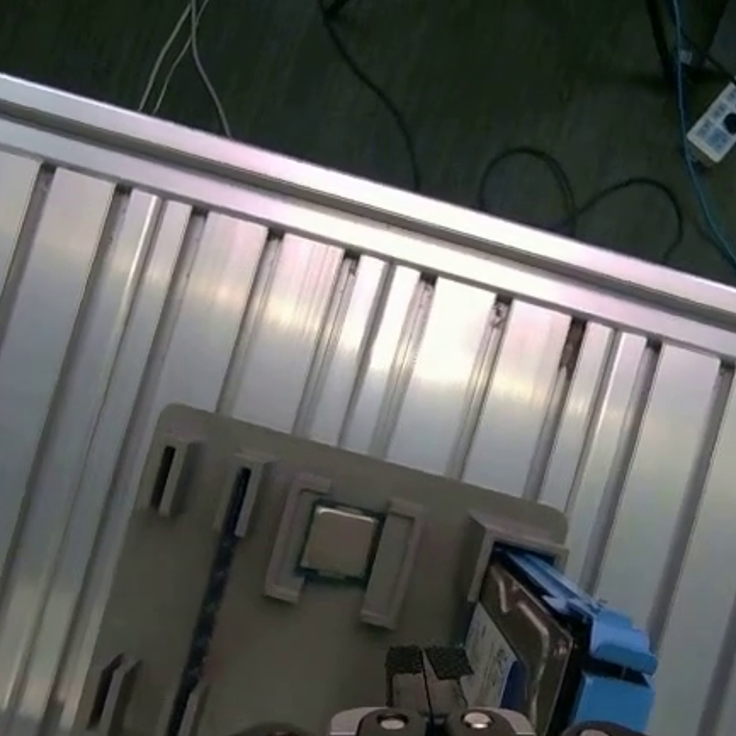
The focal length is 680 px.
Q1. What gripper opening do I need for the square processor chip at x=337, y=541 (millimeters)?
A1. 31 mm

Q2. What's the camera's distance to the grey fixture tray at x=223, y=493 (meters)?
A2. 0.305 m

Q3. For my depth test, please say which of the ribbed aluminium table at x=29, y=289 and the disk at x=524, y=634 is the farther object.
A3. the ribbed aluminium table

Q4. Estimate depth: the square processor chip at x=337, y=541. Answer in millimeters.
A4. 320 mm

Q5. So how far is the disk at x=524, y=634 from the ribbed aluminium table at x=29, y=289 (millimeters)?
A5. 287 mm

